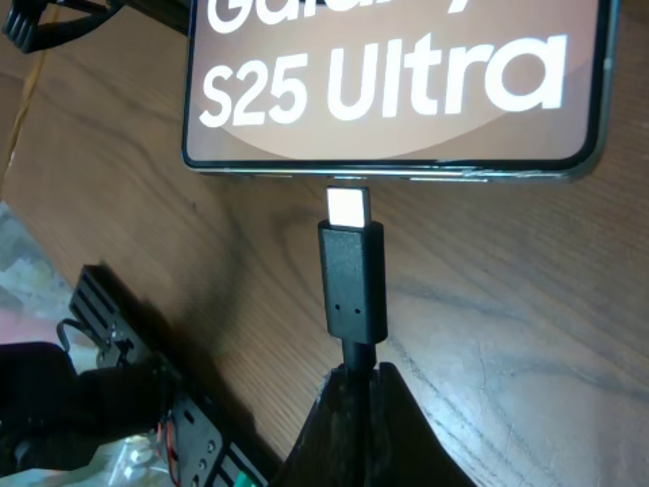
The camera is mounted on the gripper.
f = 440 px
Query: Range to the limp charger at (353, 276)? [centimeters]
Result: Close to 9.1 cm.
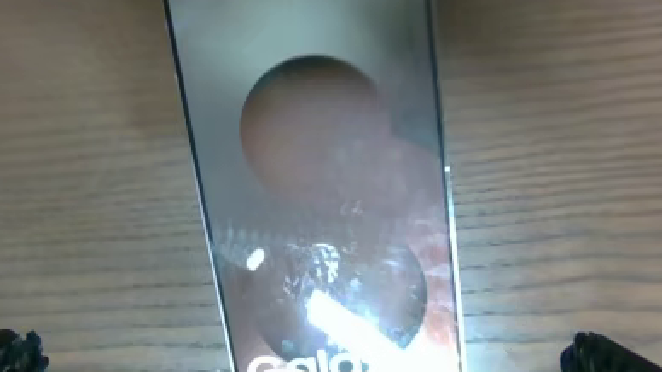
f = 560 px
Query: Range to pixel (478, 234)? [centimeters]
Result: Close to 18.6 cm.
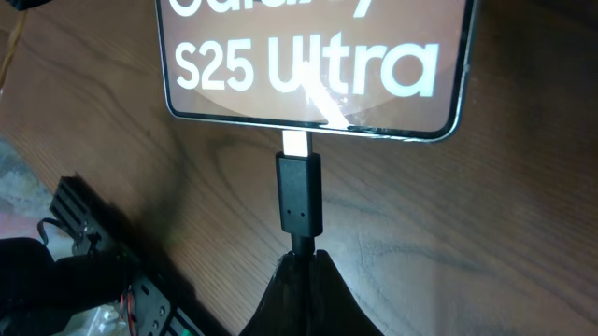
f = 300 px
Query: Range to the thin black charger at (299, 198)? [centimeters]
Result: Close to 8.9 cm.
